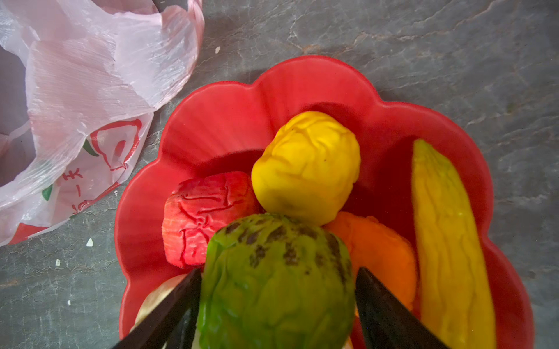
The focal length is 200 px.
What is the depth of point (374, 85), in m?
0.17
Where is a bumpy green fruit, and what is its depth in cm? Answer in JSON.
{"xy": [270, 302], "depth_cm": 6.7}
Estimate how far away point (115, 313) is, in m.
0.20
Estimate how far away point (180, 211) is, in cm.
12.2
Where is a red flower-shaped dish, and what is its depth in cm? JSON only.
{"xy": [224, 124], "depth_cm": 15.9}
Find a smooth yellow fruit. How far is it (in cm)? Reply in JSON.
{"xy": [305, 171], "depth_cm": 10.5}
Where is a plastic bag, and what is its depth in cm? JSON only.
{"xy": [109, 62], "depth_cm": 15.6}
